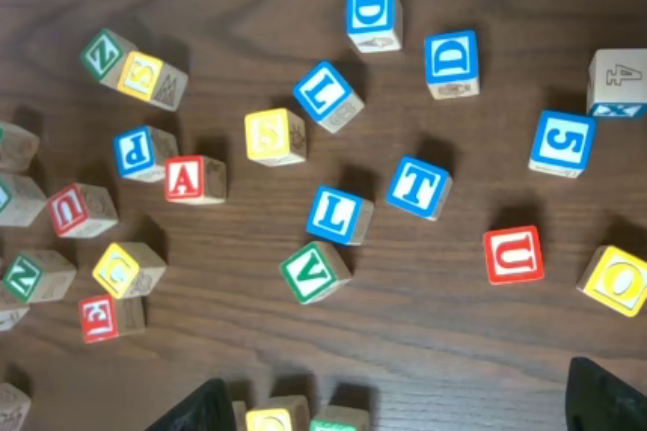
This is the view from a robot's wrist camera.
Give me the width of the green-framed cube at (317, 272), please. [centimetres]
3.6 centimetres

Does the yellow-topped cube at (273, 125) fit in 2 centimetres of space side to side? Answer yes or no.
No

